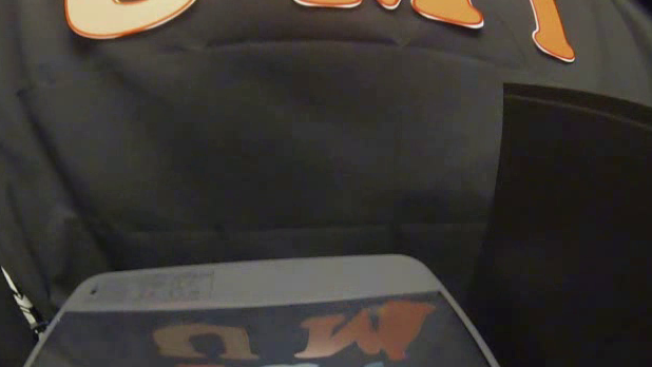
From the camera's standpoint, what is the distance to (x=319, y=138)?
58.0 cm

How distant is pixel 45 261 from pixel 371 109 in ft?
2.463

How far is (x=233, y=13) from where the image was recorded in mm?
489

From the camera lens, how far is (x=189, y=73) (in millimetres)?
513

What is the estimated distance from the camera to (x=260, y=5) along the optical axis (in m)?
0.492

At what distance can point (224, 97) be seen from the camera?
0.535 metres

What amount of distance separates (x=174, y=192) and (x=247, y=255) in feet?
0.638

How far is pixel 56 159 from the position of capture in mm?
508

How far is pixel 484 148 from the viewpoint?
2.057 feet

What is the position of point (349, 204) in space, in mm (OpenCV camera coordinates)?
(43, 41, 619)

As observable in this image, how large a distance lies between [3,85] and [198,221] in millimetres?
547

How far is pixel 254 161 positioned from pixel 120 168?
24.7 centimetres

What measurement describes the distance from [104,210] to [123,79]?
0.292 meters

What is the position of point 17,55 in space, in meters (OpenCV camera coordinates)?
(-0.566, -0.358, 0.417)

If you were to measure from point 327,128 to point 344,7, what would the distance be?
0.847 ft

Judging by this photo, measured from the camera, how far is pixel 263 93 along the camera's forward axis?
54.3 cm

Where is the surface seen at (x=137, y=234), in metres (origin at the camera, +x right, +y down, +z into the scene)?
(-0.360, 0.102, 0.576)

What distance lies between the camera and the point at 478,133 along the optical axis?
0.616 metres
